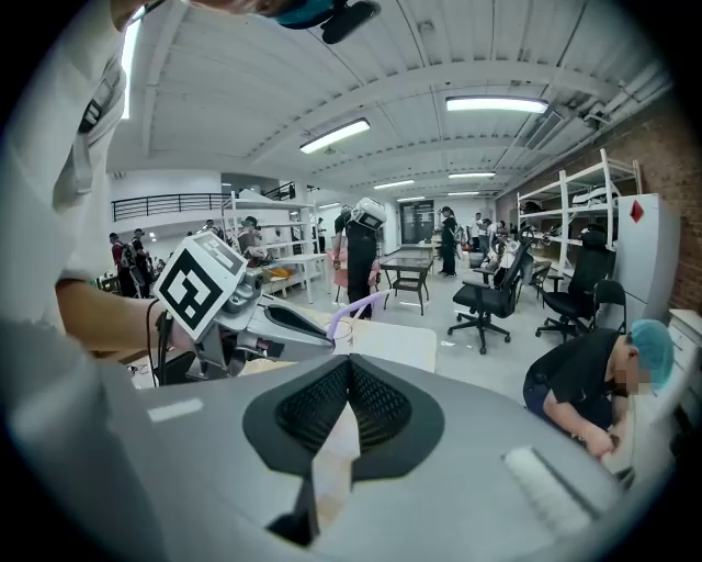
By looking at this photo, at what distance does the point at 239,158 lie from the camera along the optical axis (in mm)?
2715

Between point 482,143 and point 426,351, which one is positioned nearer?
point 426,351

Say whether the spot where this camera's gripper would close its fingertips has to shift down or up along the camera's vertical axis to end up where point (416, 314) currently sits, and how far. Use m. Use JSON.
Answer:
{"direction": "down", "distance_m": 0.467}

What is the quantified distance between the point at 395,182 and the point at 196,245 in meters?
5.415

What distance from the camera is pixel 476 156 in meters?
3.043

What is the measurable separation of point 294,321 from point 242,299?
7.2 centimetres

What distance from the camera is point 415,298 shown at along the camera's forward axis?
8.784 ft

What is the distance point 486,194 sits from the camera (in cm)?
462.2

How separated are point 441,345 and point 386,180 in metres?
5.317

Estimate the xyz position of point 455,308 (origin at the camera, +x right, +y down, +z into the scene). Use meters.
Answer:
(1.521, 0.467, 2.134)

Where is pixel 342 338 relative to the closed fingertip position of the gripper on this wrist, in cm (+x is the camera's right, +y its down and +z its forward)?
(-0.9, 8.8, 25.7)

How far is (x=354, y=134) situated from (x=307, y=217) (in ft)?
7.611

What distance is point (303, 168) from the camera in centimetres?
394.8

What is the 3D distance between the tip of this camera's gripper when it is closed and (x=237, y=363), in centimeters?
12.6

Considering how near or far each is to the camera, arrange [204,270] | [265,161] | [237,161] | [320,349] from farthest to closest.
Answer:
[265,161] > [237,161] > [320,349] > [204,270]

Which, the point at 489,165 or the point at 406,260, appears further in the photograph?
the point at 489,165

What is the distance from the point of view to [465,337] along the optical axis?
4.997ft

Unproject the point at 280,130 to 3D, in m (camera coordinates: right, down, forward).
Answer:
(-1.161, -2.443, 2.115)

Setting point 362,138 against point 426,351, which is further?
point 362,138

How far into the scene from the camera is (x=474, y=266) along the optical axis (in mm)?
4177

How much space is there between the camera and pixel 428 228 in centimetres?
540.5

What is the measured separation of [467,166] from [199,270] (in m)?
6.033

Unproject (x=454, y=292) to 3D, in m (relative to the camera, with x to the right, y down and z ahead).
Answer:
(1.867, 0.285, 2.672)

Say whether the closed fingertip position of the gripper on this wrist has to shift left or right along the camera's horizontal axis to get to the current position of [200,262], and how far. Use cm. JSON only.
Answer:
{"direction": "left", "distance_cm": 11.2}

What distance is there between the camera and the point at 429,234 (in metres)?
5.463

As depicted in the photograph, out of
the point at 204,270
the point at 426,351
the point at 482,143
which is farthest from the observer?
the point at 482,143

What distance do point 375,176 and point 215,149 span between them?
4.459m
